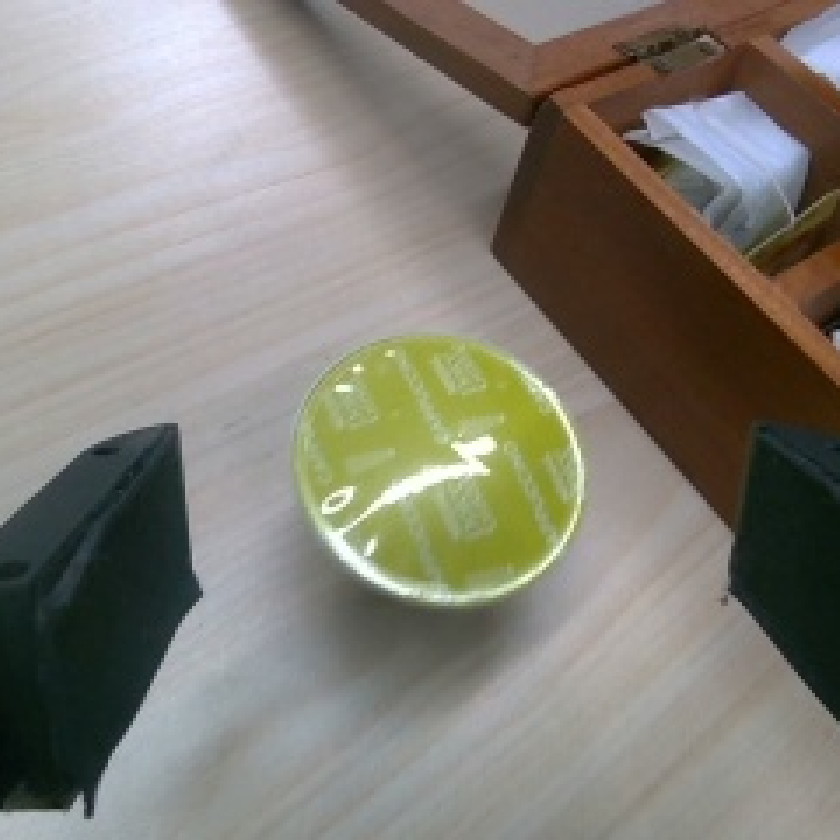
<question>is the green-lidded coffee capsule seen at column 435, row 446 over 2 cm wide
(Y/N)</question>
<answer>Y</answer>
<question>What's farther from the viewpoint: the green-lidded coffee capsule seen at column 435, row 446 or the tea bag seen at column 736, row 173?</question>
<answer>tea bag</answer>
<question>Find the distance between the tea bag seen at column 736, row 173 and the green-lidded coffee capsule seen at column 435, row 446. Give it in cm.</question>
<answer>9.4</answer>
